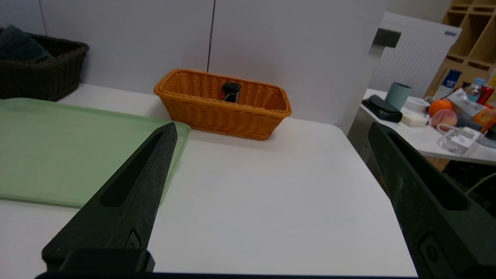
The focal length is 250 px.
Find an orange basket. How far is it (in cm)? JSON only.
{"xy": [217, 112], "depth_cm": 52.3}
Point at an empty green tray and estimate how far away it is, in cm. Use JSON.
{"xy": [58, 147], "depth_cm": 41.9}
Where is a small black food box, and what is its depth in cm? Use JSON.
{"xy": [231, 92], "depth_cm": 58.7}
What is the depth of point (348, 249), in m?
0.351
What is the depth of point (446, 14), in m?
2.053
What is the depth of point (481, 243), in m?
0.061
